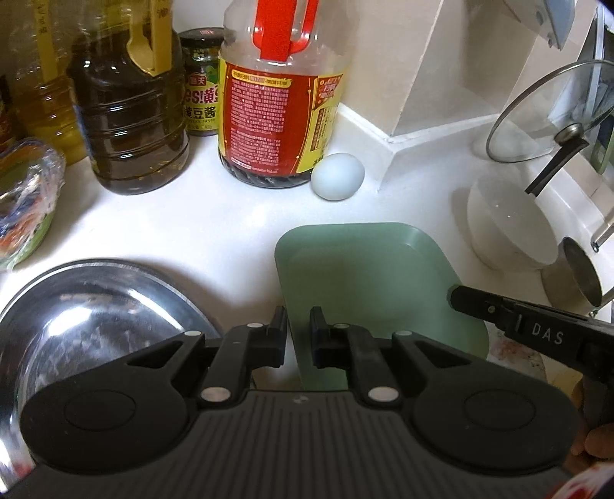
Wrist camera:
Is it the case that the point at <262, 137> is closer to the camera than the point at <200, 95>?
Yes
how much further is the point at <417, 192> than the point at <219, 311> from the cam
Approximately 12.0cm
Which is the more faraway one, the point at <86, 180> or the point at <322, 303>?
The point at <86, 180>
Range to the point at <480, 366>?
Approximately 6.3cm
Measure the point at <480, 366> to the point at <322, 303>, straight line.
Approximately 13.7cm
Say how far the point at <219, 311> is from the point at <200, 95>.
Approximately 22.5cm
